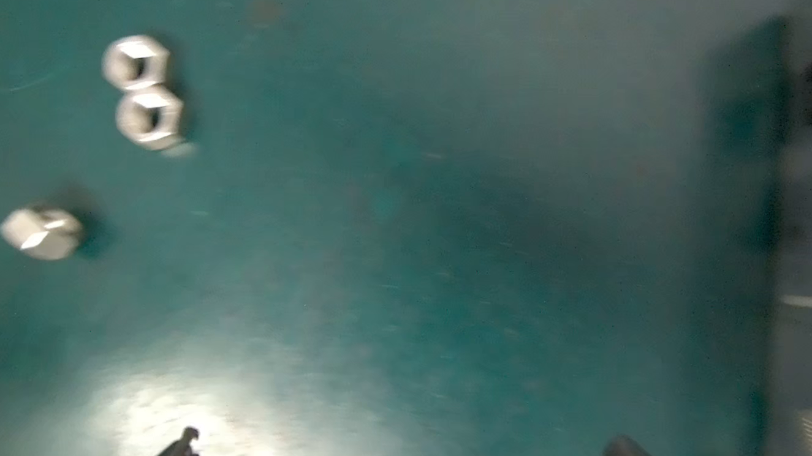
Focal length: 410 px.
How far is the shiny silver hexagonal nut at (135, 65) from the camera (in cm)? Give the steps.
Actual span ≈ 2.4 cm
Opposite edges: (135, 35), (135, 90)
Apparent span = 90 - 35 = 55 px
Distance from the camera = focal length · actual span / apparent span = 410 · 2.4 / 55 = 17.9 cm
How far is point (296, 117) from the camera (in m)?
0.20
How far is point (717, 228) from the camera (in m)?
0.20
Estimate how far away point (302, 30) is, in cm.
20.7
